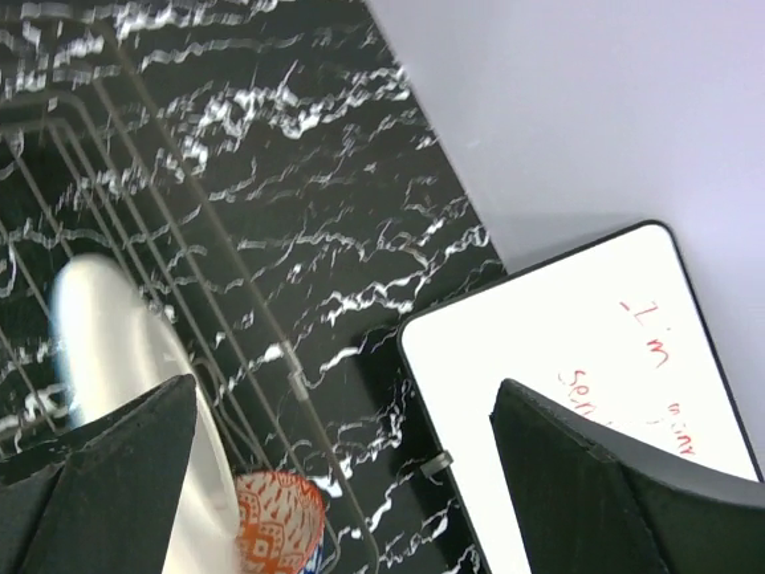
Q: With the gripper held still, toward which side of the image should the patterned bowl @ (283, 513) be moved to come in line with it?
A: Right
Q: Is the rack @ (41, 172) to the left of the robot's fingers?
A: Yes
Q: To be placed on the patterned bowl @ (283, 513), does the rack @ (41, 172) have to go down or up in the frame?
A: Down
Q: Determine whether a 5.7 centimetres forward translation of the gripper leaves the fingertips short of the point level with the patterned bowl @ (283, 513).
A: No
